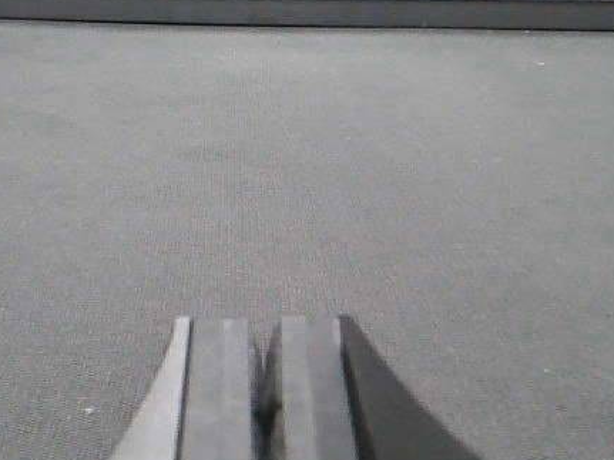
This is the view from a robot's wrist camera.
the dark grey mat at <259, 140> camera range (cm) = 58.2
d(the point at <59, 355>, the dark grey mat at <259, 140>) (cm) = 29.5
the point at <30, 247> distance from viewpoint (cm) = 41.3
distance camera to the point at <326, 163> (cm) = 55.0
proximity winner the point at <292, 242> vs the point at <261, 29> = point at <292, 242>
